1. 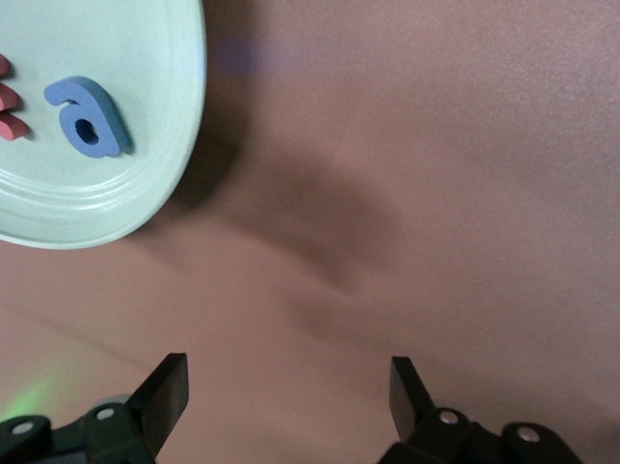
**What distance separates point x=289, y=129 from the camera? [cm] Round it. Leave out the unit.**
15

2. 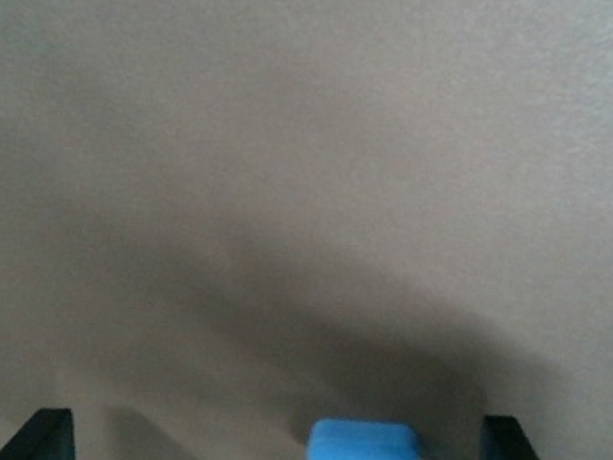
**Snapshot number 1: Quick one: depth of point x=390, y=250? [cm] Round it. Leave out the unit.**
18

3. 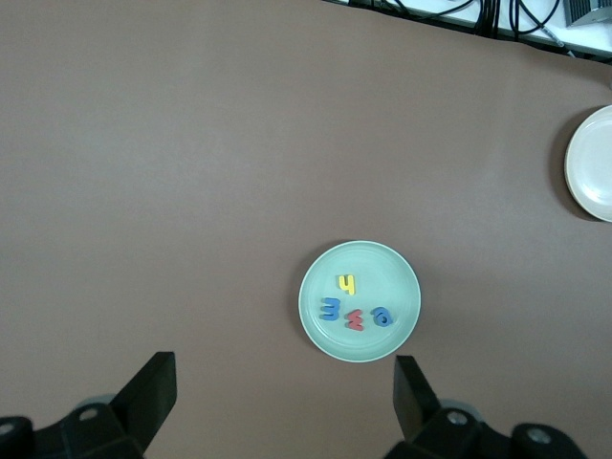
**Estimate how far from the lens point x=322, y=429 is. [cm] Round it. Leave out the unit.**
63

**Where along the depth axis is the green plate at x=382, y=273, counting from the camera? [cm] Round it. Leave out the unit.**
62

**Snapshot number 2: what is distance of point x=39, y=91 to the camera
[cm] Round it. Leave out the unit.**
14

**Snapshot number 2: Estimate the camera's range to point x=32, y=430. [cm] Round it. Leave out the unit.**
14

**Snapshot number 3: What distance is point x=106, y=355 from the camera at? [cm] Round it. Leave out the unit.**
60

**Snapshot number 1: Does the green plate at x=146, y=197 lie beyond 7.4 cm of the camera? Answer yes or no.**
Yes.

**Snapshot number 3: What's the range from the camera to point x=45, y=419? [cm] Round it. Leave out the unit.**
60

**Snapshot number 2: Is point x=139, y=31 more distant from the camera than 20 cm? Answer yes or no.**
No.

